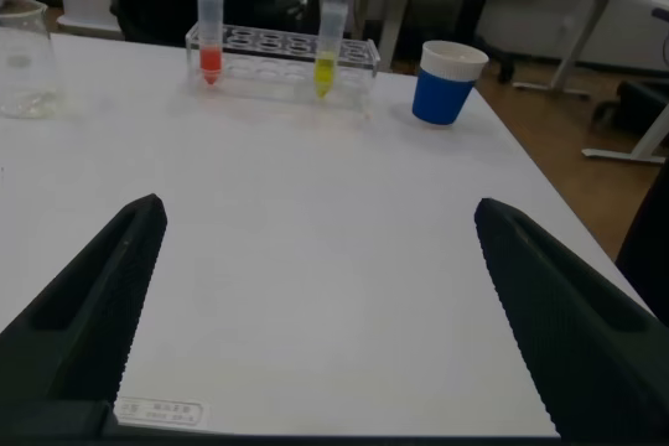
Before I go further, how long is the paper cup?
3.8 inches.

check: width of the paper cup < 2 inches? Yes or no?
No.

